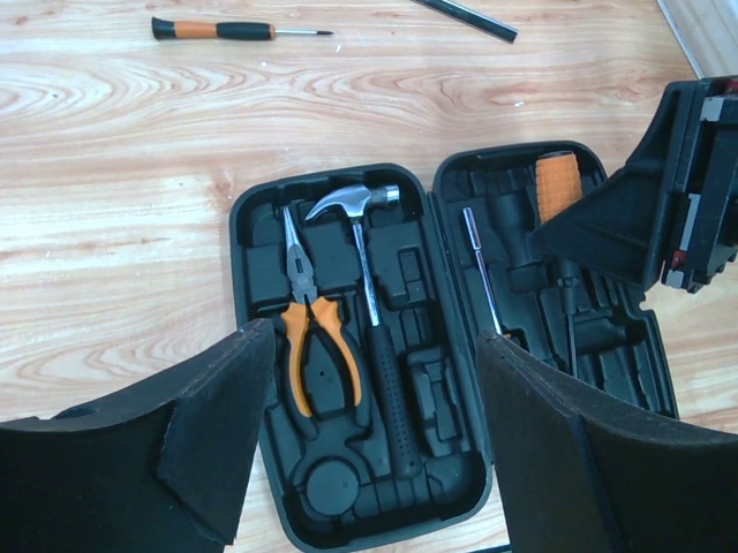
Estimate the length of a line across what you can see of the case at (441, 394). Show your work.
Physical size ≈ 24.3 cm
Edge pixels: (411, 173), (459, 521)
Apparent size = √((459 - 411)² + (521 - 173)²) = 351 px
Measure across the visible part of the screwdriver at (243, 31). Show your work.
Physical size ≈ 13.3 cm
Edge pixels: (152, 28), (320, 35)
Apparent size = √((320 - 152)² + (35 - 28)²) = 168 px
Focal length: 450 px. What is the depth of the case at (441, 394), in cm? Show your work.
Distance = focal length × physical size / apparent size = 450 × 24.3 / 351 = 31.2 cm
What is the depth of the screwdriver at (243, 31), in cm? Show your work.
Distance = focal length × physical size / apparent size = 450 × 13.3 / 168 = 35.6 cm
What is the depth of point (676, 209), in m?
0.214
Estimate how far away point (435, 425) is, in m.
0.314
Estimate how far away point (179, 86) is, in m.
0.357
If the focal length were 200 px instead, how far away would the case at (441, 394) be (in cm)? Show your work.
Distance = focal length × physical size / apparent size = 200 × 24.3 / 351 = 13.8 cm
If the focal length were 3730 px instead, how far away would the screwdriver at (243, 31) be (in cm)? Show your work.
Distance = focal length × physical size / apparent size = 3730 × 13.3 / 168 = 295.3 cm
